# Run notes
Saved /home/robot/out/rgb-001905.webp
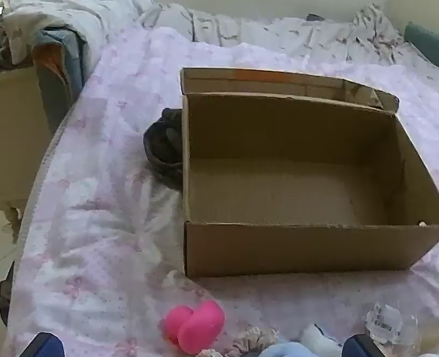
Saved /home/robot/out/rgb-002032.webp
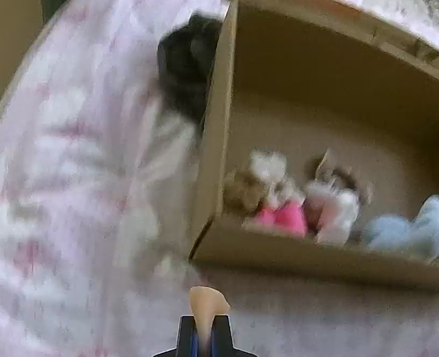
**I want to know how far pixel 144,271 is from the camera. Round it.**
Pixel 144,271 lies at roughly 0.21 metres from the camera.

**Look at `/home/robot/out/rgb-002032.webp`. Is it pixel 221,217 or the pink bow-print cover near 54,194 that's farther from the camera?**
Between the pink bow-print cover near 54,194 and pixel 221,217, the one that lies farther from the camera is the pink bow-print cover near 54,194.

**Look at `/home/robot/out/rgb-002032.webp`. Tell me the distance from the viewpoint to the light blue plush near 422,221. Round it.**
Measured from the camera, the light blue plush near 422,221 is 0.20 metres away.

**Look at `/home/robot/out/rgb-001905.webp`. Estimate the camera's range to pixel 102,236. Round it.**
Measured from the camera, pixel 102,236 is 0.36 metres away.

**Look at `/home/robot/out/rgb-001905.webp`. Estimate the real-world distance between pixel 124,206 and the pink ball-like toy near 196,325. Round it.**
The estimated distance from the pink ball-like toy near 196,325 to pixel 124,206 is 0.21 metres.

